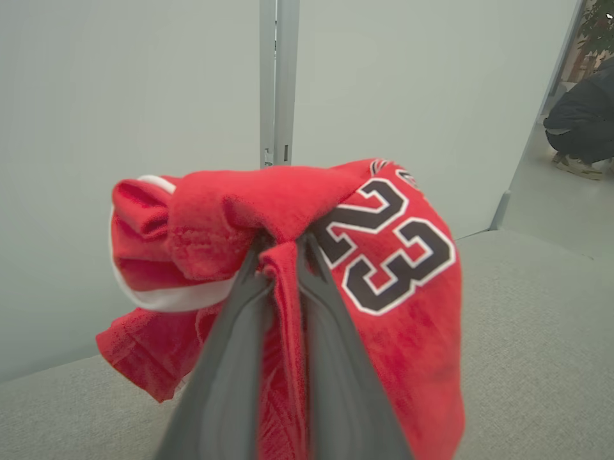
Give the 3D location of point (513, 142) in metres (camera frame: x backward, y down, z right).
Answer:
(-1.134, -0.308, 0.719)

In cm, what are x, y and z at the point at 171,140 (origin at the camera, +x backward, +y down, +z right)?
(-51.4, -15.6, -23.2)

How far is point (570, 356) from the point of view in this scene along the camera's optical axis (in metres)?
0.411

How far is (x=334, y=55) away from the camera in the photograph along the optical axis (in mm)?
610

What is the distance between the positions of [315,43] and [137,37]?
1.030 feet

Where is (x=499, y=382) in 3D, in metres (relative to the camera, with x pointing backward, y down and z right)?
(-0.363, 0.167, 0.211)

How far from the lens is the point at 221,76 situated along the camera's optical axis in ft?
1.682

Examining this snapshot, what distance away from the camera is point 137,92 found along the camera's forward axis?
454 mm

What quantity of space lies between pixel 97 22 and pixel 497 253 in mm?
753

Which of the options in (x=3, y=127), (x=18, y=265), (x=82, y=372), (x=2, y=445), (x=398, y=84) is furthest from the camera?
(x=398, y=84)

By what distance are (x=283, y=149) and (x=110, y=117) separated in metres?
0.321

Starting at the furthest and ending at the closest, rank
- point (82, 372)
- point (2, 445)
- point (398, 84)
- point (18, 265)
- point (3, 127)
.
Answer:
point (398, 84) → point (18, 265) → point (3, 127) → point (82, 372) → point (2, 445)

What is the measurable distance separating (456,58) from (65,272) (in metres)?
0.992

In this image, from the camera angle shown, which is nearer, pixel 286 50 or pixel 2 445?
pixel 2 445

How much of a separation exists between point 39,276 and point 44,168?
0.199m

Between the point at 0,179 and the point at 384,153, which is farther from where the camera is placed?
the point at 384,153

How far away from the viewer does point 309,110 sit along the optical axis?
0.636m

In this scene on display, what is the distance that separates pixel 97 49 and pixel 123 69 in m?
0.040

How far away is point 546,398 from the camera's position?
35.2cm

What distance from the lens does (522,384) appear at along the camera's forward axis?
36.3 cm

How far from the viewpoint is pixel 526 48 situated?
923 mm

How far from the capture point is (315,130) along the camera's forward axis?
0.664 meters
